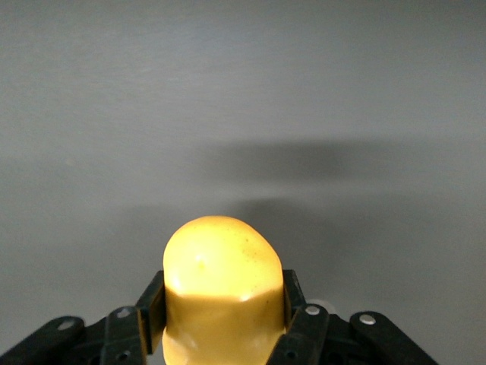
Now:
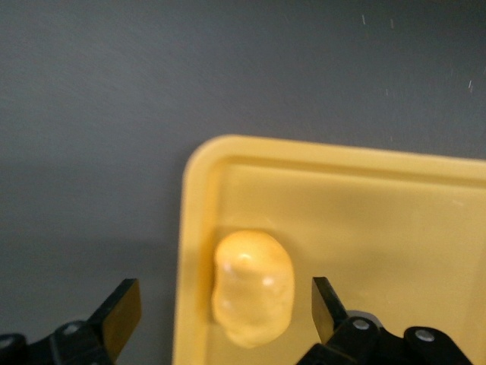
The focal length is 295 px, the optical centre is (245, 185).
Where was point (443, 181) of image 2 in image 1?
out of view
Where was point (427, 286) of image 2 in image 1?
out of view
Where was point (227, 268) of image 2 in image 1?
out of view
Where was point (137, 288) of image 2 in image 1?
on the gripper
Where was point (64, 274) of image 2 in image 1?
[428, 327]
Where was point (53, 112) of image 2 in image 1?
[439, 173]
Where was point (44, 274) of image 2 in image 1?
[408, 328]
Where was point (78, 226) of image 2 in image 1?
[450, 280]
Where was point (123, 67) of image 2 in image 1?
out of view
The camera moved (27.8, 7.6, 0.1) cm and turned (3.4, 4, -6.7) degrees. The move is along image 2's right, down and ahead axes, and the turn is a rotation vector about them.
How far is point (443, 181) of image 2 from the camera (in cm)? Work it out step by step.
Match in image 1: out of view, so can't triangulate
Depth ≈ 23.0 cm
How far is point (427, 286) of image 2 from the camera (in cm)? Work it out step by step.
Match in image 1: out of view, so can't triangulate
Depth ≈ 25.2 cm
